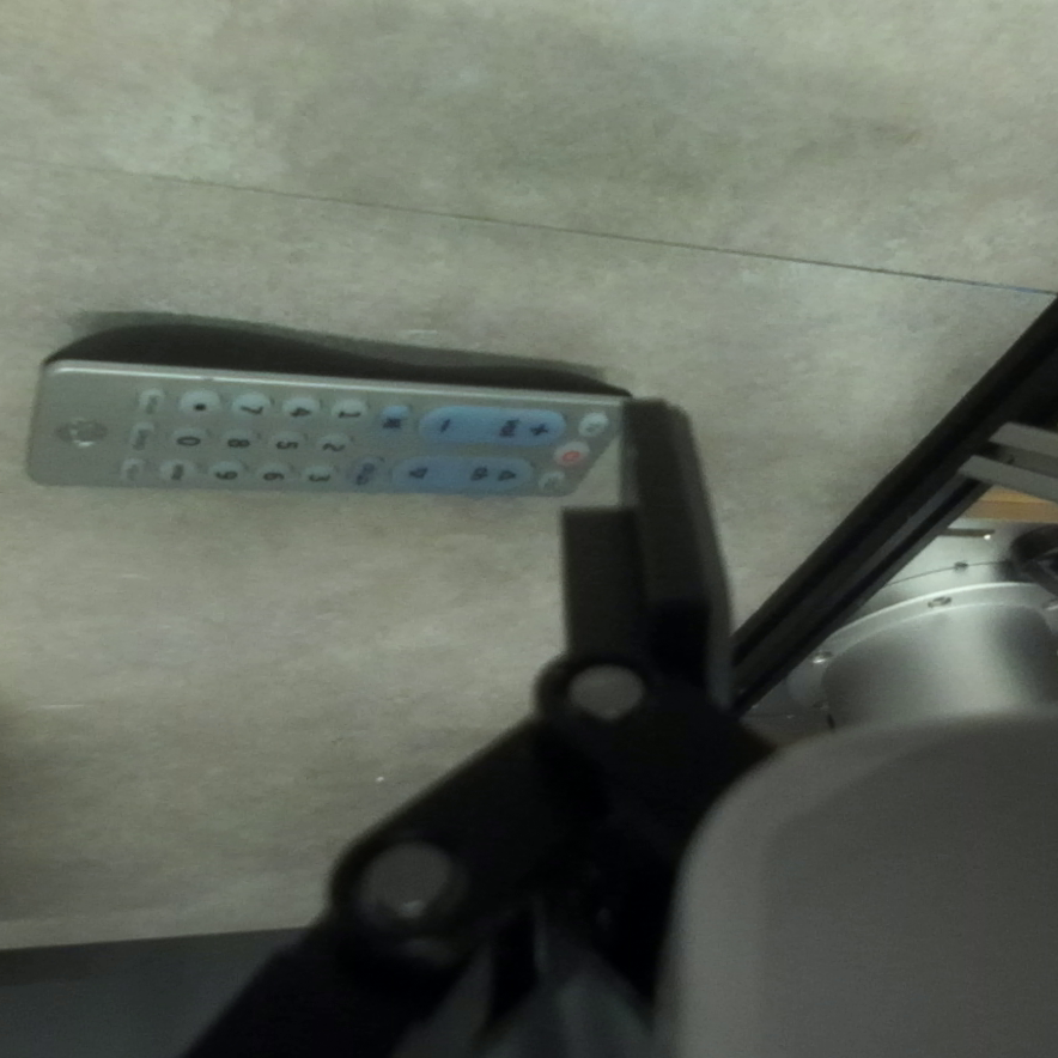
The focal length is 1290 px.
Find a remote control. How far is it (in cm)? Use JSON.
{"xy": [182, 405], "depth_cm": 30.3}
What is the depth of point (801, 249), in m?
0.335
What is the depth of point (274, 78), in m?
0.263
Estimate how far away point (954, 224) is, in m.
0.336
